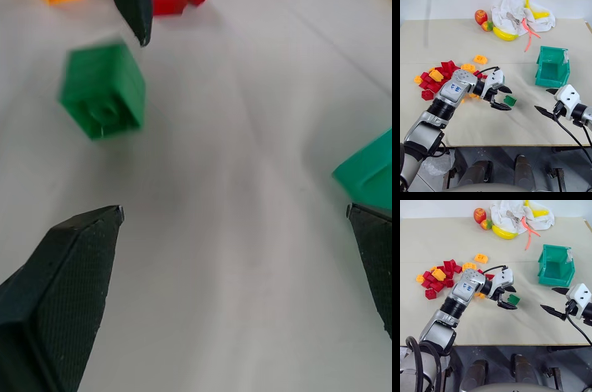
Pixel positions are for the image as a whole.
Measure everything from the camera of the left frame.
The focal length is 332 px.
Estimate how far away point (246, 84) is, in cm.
25.7
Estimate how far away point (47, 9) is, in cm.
24.1
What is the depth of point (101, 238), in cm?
8.5
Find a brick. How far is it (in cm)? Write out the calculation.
Position in the image: (102, 89)
Edge pixels: (91, 46), (113, 135)
Span in pixels = sqrt((113 - 91)^2 + (135 - 46)^2) = 92 px
True span ≈ 5.0 cm
Distance from the camera = focal length * true span / span in pixels = 332 * 5.0 / 92 = 18.0 cm
